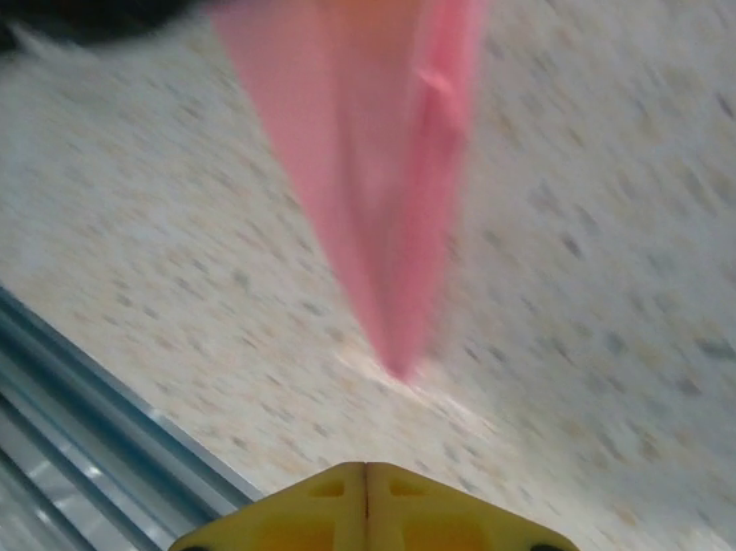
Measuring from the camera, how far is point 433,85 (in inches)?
4.95

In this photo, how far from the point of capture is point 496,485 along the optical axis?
0.124 meters

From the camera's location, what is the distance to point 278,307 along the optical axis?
0.156m

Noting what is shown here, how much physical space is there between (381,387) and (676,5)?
0.105 m

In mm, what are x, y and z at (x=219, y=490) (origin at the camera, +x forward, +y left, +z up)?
(178, 52, -75)

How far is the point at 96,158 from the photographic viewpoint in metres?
0.198

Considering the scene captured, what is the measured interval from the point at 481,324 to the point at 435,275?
0.054 feet

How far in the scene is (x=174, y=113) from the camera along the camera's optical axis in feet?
0.570

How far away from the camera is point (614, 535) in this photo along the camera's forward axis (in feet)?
0.362

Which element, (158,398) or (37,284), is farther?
(37,284)

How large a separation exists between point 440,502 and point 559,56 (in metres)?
0.092

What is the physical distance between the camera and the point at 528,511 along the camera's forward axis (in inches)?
4.72

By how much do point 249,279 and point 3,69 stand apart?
170mm

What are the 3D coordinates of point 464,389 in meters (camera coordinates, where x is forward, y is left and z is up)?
(0.127, -0.024, -0.028)

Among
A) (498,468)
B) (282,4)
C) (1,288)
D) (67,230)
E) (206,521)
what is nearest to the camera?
(498,468)

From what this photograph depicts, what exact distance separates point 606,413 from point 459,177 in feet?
0.203

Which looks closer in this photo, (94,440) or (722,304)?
(722,304)

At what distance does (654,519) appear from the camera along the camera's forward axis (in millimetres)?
106

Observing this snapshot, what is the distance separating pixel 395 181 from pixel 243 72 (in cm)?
6.2

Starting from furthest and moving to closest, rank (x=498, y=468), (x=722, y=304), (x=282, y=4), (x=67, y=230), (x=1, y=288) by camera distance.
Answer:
(x=1, y=288) → (x=67, y=230) → (x=282, y=4) → (x=498, y=468) → (x=722, y=304)

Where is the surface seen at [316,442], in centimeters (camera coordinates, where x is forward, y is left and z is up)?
(15.1, 1.5, -4.9)

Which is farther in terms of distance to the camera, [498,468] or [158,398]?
[158,398]

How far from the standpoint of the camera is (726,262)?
0.322 ft
